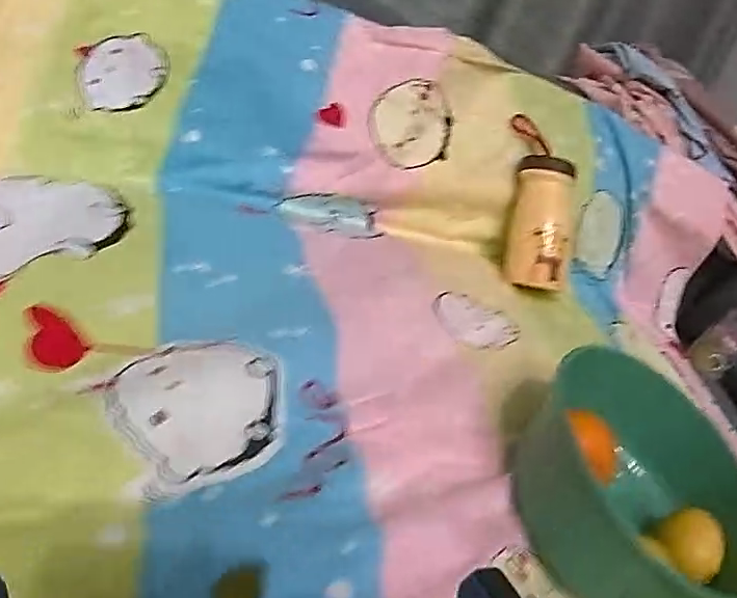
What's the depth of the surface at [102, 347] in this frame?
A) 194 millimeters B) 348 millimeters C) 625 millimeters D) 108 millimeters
B
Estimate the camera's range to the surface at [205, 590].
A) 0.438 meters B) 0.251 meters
B
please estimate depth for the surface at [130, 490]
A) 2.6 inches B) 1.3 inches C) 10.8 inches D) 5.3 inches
C
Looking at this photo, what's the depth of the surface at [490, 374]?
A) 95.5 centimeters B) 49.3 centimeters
B
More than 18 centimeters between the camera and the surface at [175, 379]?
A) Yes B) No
A
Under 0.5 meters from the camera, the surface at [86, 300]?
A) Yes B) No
A
